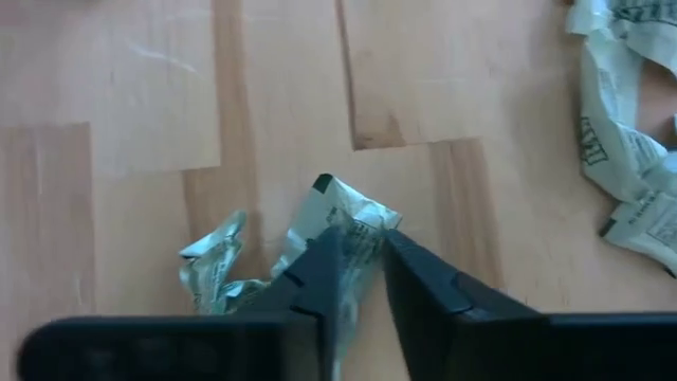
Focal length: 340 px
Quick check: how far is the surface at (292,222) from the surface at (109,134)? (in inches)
2.7 in

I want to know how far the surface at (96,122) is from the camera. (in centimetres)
11.4 cm

